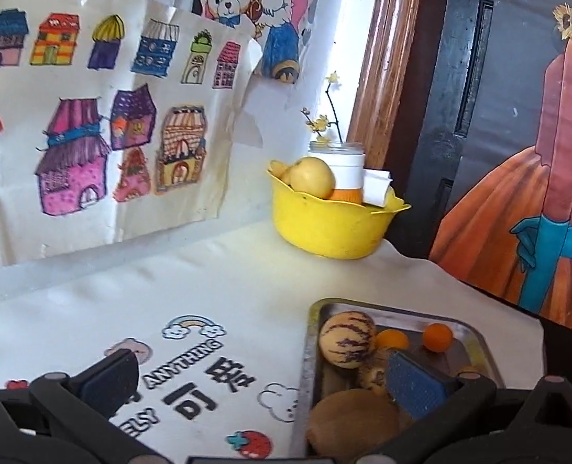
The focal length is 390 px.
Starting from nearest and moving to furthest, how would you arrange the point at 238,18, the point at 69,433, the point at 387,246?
the point at 69,433 < the point at 238,18 < the point at 387,246

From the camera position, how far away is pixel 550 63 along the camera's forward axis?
24.55 inches

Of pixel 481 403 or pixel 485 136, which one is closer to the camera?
pixel 481 403

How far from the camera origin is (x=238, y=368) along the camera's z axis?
30.7cm

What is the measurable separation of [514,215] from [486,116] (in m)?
0.22

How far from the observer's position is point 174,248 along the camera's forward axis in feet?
1.58

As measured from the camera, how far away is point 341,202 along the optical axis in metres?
0.47

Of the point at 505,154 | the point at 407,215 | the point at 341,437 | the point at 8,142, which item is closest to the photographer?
the point at 341,437

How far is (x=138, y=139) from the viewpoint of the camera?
375 millimetres

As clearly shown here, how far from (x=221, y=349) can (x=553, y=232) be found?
0.75 meters

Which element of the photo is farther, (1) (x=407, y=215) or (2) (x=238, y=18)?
(1) (x=407, y=215)

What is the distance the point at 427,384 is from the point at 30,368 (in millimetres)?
277

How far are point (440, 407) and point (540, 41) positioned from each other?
87.1cm

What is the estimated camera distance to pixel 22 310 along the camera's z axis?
29.0 centimetres

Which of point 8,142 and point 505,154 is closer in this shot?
point 8,142

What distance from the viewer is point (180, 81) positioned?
399 mm

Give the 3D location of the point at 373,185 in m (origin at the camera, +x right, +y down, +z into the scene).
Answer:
(0.134, -0.071, 0.582)

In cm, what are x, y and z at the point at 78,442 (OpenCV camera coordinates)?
(-4.0, 4.1, 6.0)

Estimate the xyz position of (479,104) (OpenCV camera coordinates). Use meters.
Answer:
(0.414, -0.275, 0.724)

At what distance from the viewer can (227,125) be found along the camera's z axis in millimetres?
492

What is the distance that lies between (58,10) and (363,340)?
1.244 feet

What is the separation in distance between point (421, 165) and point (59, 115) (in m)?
0.73

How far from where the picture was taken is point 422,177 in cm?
82.2
